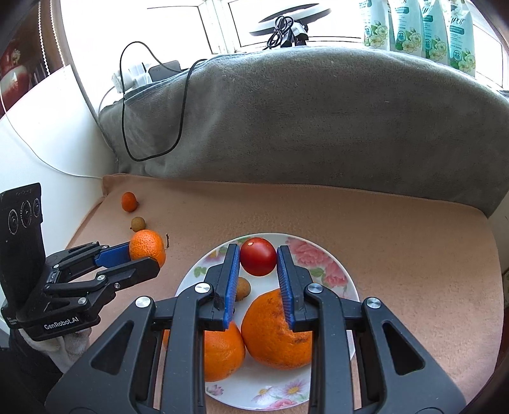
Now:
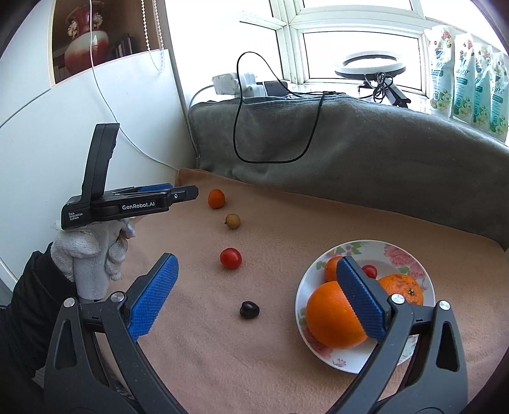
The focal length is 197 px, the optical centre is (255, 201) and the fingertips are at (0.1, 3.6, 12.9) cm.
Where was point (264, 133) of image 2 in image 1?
[148, 125]
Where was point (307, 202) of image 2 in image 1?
[208, 188]
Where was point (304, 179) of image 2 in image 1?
[192, 166]
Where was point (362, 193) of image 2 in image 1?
[260, 169]
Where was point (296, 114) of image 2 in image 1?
[167, 96]
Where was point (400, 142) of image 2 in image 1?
[289, 93]
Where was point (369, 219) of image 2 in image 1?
[279, 199]
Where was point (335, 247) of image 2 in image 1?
[226, 243]
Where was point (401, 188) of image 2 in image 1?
[312, 154]
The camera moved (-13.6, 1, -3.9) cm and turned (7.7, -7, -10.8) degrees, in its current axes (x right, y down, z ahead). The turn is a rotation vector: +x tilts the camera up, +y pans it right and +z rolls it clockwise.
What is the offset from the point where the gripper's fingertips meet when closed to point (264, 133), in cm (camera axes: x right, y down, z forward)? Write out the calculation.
Same point in image 1: (148, 125)
Lens distortion: too large to triangulate
Depth by eye ≈ 34.5 cm
Right of the camera ≈ 1.6 cm
Down from the camera ≈ -12.3 cm
Offset = (right, down, depth) − fingertips = (1.6, -12.3, 34.5) − (0.1, 3.6, 12.9) = (1.5, -15.9, 21.6) cm
Between the fingers? no
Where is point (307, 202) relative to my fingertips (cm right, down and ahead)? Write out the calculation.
Same point in image 1: (208, 188)
Lens distortion: small
Without the rotation = (208, 188) rotated by (-7.7, 7, 10.8) degrees = (234, 208)
Shift in x = 234 − 307 = -73 px
Pixels from centre = 234 − 255 = -21 px
Depth = (focal length × move right − pixels from centre × move ahead) / shift = (197 × (-13.6) − (-21) × (-3.9)) / (-73) = (-2679.2 − 81.9) / (-73) = -2761.1 / (-73) = 37.8 cm
Right of the camera ≈ 10.2 cm
Down from the camera ≈ 0.2 cm
Offset = (right, down, depth) − fingertips = (10.2, 0.2, 37.8) − (0.1, 3.6, 12.9) = (10.1, -3.4, 24.9) cm
Between the fingers? no
